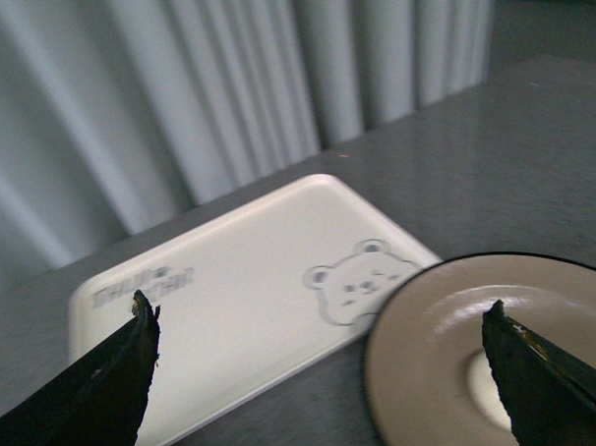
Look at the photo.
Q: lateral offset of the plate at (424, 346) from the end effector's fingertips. About 10.3 centimetres right.
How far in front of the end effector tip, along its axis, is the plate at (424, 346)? Approximately 14.6 centimetres.
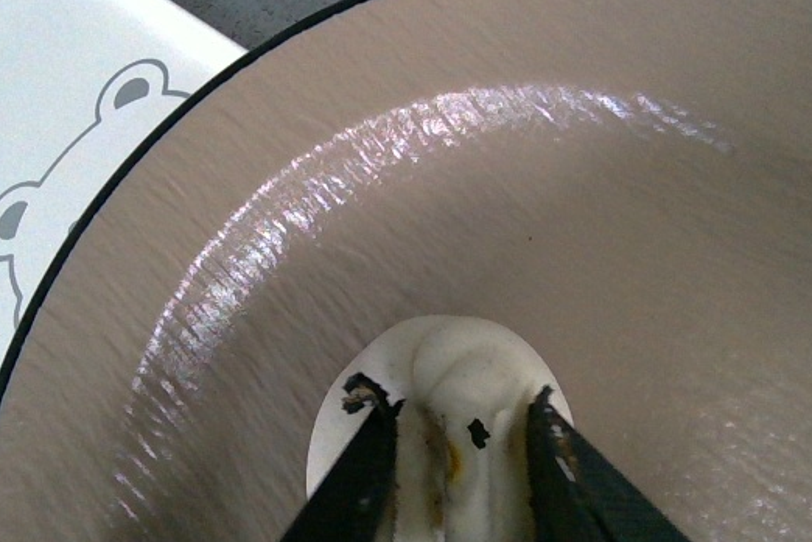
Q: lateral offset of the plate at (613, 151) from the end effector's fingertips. About 3.9 centimetres right.
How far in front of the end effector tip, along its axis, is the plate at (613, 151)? Approximately 5.7 centimetres.
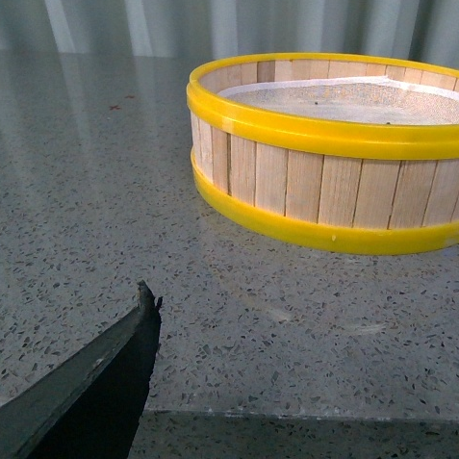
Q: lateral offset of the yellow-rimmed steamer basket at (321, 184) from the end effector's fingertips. About 1.0 centimetres right.
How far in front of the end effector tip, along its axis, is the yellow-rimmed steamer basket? Approximately 9.2 centimetres.
